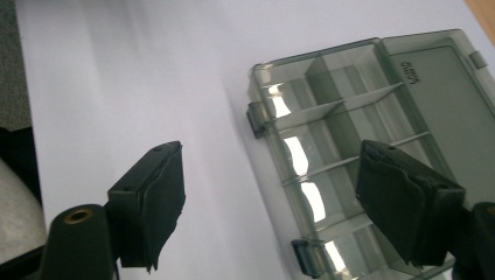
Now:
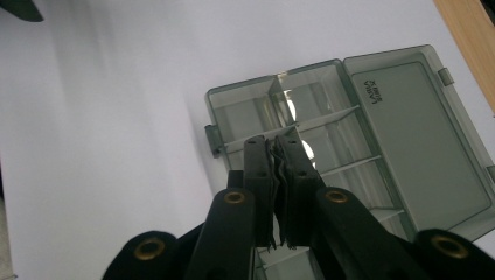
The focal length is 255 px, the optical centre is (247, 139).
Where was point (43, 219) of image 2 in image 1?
[80, 203]
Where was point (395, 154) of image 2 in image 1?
[434, 135]
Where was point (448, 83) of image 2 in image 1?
[481, 66]
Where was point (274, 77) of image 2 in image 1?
[317, 54]
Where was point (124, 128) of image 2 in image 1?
[161, 109]
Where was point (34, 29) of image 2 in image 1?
[67, 11]
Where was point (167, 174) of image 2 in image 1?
[207, 155]
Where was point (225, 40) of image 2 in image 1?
[258, 24]
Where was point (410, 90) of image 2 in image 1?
[443, 72]
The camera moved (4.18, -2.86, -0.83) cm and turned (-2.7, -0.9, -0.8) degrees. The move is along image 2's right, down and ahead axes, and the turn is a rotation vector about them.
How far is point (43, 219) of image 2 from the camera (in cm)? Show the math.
In image 1: (80, 203)
Lens distortion: small
Corrected for the turn = (80, 203) rotated by (2.7, 0.9, 0.8) degrees = (87, 188)
Parallax in x = 87 - 43 = 44 px
Pixels from centre = 87 - 247 = -160 px
Depth = (focal length * move right - pixels from centre * move ahead) / parallax = (255 * 4.18 - (-160) * (-0.83)) / 44 = (1065.9 - 132.8) / 44 = 933.1 / 44 = 21.2 cm
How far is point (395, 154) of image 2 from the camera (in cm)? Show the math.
In image 1: (434, 135)
Lens distortion: small
Corrected for the turn = (434, 135) rotated by (2.7, 0.9, 0.8) degrees = (441, 126)
Parallax in x = 441 - 395 = 46 px
Pixels from centre = 441 - 247 = 194 px
Depth = (focal length * move right - pixels from centre * move ahead) / parallax = (255 * 4.18 - 194 * (-0.83)) / 46 = (1065.9 - (-161.02)) / 46 = 1226.92 / 46 = 26.7 cm
